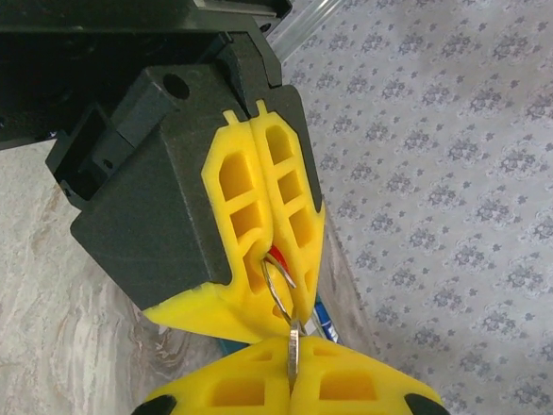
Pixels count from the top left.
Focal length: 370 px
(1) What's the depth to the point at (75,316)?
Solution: 394mm.
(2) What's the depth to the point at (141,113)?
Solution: 79mm.
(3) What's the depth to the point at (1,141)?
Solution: 87mm.
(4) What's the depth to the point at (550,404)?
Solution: 549mm.
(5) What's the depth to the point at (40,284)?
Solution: 385mm.
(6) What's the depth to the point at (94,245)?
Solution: 102mm.
